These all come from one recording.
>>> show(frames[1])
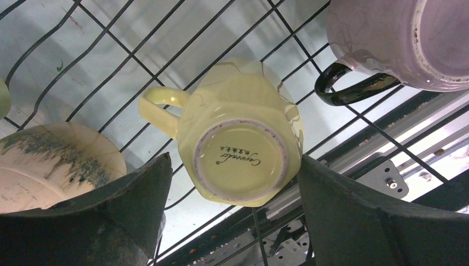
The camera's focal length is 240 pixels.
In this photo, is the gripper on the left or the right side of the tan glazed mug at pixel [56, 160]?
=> Right
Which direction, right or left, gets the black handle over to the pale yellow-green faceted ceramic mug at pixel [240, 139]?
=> Left
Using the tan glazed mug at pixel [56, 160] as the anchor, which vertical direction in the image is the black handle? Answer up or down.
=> Up
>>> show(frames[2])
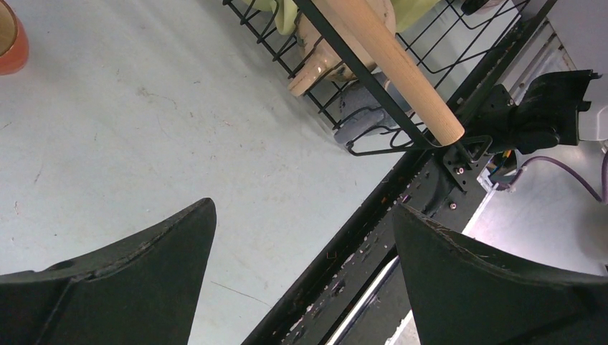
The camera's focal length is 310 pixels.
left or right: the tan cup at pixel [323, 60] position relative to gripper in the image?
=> Right
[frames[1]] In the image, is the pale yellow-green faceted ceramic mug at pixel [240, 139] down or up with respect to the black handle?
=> Down
